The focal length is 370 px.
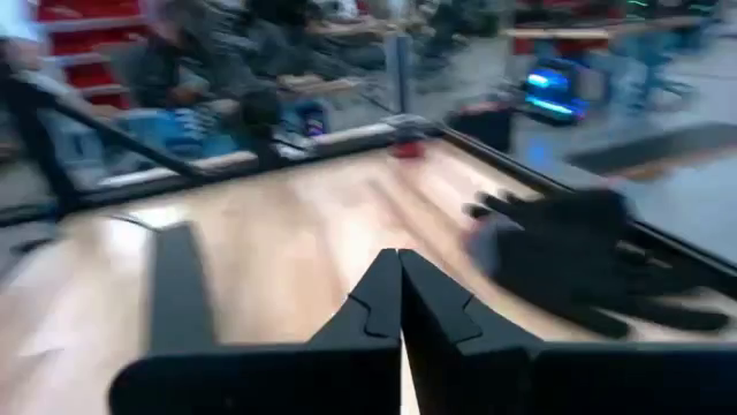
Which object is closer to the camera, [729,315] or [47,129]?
[729,315]

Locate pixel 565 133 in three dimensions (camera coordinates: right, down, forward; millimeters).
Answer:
(1869, -700, 3481)

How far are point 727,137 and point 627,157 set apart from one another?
88.3cm

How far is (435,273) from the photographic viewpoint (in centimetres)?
8.6

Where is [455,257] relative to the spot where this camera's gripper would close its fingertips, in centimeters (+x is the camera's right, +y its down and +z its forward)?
(9.0, 3.7, 31.2)

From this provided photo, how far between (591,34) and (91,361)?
13.495ft

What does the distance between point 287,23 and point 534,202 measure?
39.6 cm

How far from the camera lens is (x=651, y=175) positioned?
2485mm

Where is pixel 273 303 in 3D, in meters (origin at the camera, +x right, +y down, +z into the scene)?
(-0.095, 0.098, 0.385)

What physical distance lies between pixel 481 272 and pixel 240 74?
398 mm

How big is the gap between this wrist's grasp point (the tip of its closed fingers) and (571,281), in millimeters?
283

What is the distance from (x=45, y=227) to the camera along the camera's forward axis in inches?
25.45

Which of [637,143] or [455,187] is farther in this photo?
[637,143]

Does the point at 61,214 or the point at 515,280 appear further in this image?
the point at 61,214

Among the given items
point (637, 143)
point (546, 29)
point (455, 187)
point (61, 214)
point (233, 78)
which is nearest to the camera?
point (233, 78)

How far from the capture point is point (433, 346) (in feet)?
0.239

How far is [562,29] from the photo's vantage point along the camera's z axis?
11.104 ft

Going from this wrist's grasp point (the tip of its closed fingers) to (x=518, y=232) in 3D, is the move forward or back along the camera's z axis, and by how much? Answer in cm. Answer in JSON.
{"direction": "forward", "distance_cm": 27.5}

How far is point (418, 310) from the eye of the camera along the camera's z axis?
0.268 ft

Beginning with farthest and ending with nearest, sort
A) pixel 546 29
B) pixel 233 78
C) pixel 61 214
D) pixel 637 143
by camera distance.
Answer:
1. pixel 546 29
2. pixel 637 143
3. pixel 61 214
4. pixel 233 78

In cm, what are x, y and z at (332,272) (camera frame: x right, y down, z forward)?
(-3.8, 7.2, 42.2)

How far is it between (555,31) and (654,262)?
12.415ft

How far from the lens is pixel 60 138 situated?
25.17 inches

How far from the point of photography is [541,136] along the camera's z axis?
3472 millimetres

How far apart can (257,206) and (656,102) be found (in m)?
4.184

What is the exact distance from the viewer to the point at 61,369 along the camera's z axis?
33.3 centimetres

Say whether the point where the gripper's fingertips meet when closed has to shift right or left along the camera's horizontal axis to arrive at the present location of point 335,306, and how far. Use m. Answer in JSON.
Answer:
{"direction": "left", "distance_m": 0.040}
